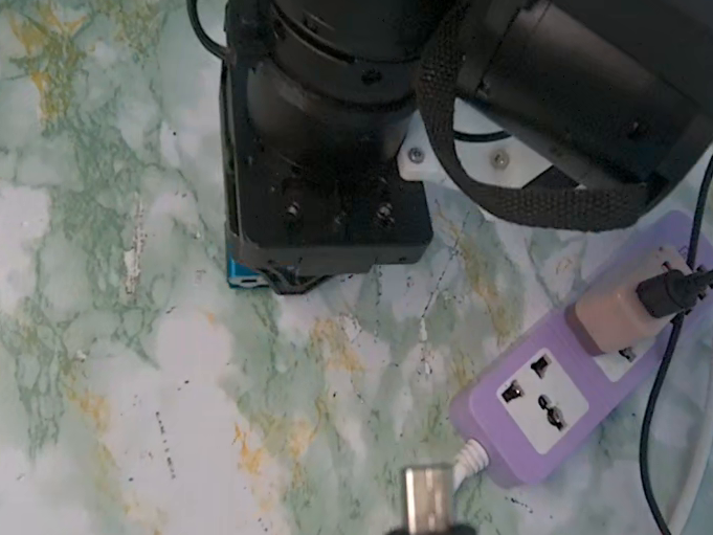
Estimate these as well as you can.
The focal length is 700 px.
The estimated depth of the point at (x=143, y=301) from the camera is 12.8 inches.
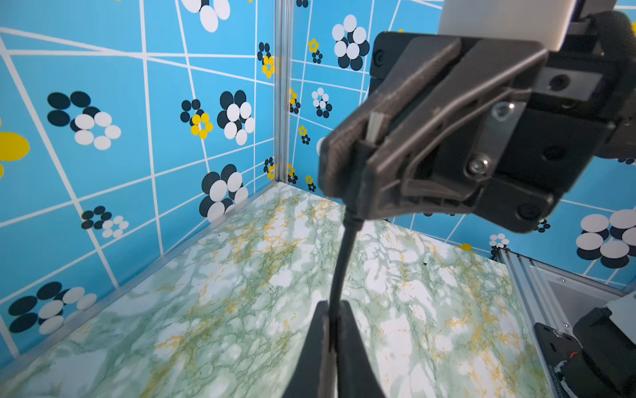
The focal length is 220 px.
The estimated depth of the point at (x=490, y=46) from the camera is 3.1 inches.
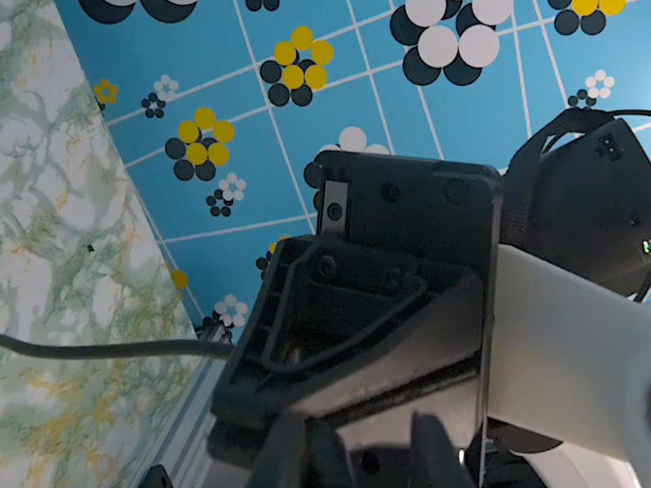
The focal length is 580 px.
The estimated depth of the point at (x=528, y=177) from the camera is 9.8 inches.
